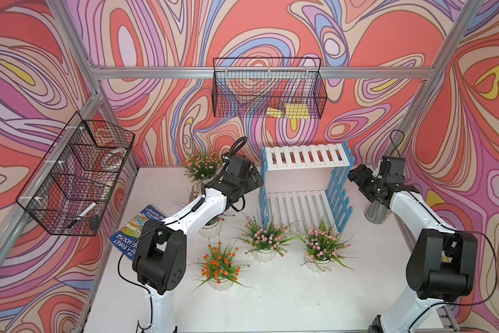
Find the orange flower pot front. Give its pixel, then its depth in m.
(217, 270), 0.750 m
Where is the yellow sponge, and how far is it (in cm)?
(291, 112), 85.0 cm
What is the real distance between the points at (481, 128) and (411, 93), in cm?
32.4
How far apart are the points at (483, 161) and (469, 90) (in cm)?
22.5
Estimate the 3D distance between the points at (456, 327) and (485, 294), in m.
0.177
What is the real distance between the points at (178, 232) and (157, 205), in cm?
59.5
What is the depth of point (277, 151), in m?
0.889
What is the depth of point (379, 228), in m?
1.025
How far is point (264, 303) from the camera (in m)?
0.840
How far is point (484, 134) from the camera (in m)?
0.735
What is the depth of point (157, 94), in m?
0.993
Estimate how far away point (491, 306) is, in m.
0.716
